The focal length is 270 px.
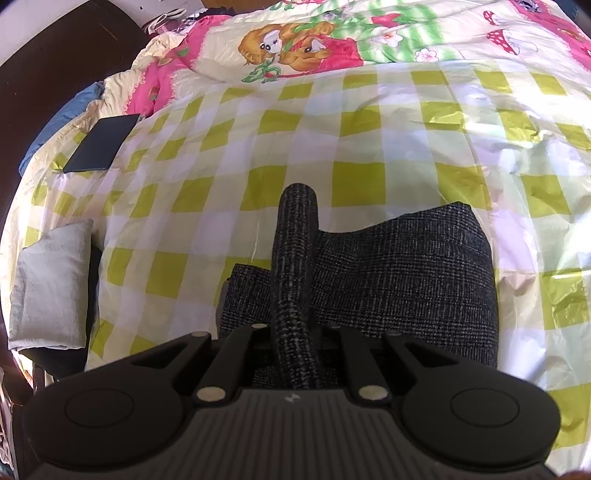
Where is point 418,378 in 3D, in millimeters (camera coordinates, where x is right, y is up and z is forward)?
(32, -33, 58)

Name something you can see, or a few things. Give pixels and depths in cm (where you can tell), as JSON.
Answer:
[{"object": "pants", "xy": [406, 266]}, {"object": "folded grey cloth", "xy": [51, 287]}, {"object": "cartoon-print quilt", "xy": [295, 41], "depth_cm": 49.0}, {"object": "dark tablet", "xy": [99, 144], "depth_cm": 56.0}]

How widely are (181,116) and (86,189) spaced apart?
0.28 metres

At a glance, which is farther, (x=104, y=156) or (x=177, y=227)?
(x=104, y=156)

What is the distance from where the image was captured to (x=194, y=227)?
32.0 cm

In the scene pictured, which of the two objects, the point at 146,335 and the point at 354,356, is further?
the point at 146,335

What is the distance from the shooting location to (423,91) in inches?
12.04

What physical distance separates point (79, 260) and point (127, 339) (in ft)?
0.57

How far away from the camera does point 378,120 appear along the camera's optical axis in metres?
0.30

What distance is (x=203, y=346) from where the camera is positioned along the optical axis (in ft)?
0.25

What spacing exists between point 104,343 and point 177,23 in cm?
156.1

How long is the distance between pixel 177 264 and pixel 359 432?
30.1cm

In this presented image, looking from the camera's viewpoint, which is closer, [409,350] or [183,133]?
[409,350]

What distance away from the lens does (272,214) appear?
0.29 m

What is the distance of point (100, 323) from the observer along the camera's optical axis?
12.47 inches

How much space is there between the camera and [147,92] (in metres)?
0.64

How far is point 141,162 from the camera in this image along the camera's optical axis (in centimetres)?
45.4

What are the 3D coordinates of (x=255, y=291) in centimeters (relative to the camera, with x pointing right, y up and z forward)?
(-2.5, -3.2, 18.8)
